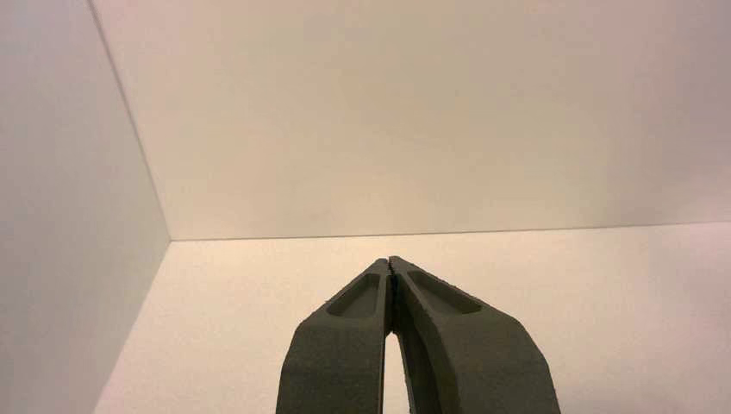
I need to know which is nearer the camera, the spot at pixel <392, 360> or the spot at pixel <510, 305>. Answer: The spot at pixel <392, 360>.
